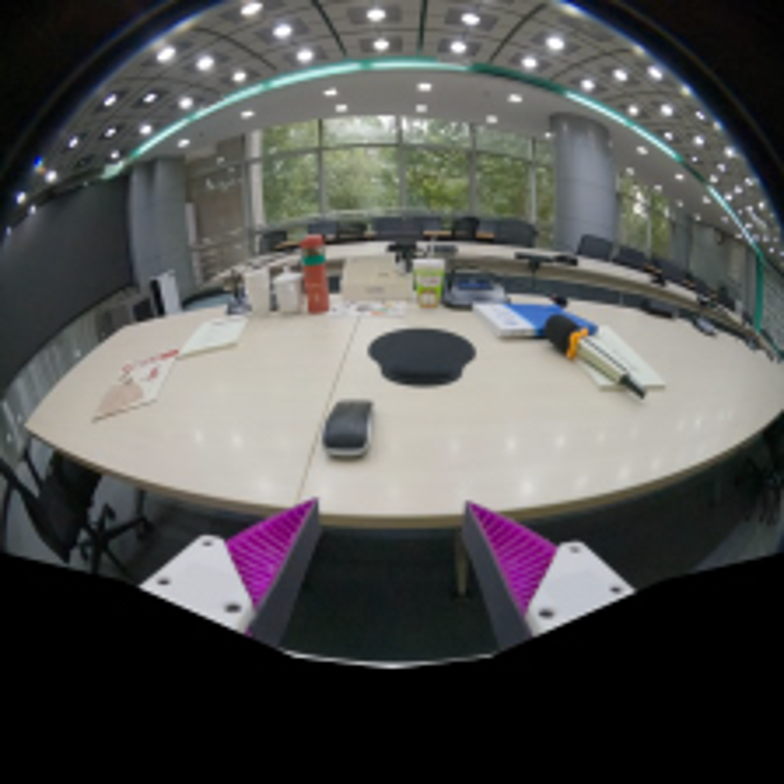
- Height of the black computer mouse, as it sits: 29 millimetres.
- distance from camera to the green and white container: 749 millimetres.
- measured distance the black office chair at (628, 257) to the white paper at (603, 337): 4292 millimetres.
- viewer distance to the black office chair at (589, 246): 2894 millimetres.
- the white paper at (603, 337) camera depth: 638 millimetres.
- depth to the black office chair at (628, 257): 3146 millimetres.
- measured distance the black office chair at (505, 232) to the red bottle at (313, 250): 3169 millimetres.
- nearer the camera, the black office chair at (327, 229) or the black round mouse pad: The black round mouse pad.
